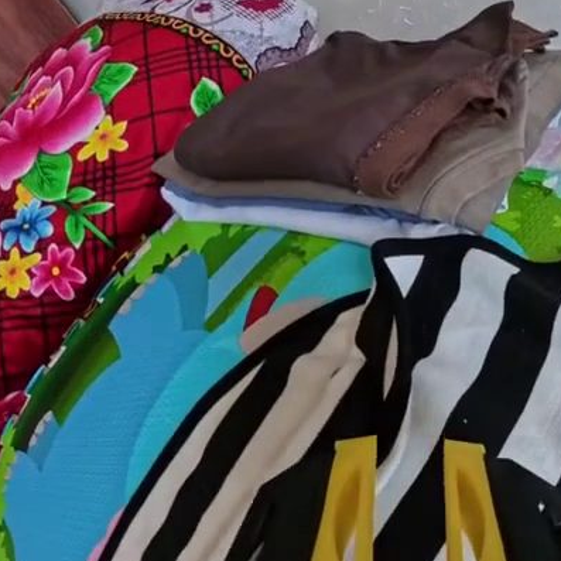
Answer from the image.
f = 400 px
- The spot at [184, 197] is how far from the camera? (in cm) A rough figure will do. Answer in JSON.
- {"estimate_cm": 57}
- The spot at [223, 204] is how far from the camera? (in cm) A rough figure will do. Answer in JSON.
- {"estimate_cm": 51}
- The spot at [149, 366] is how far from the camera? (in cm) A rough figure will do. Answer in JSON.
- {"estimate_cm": 41}
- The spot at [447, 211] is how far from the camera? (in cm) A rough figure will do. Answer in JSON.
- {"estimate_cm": 28}
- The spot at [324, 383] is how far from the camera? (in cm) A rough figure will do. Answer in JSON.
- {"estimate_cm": 27}
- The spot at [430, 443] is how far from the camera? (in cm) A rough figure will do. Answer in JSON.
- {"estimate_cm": 21}
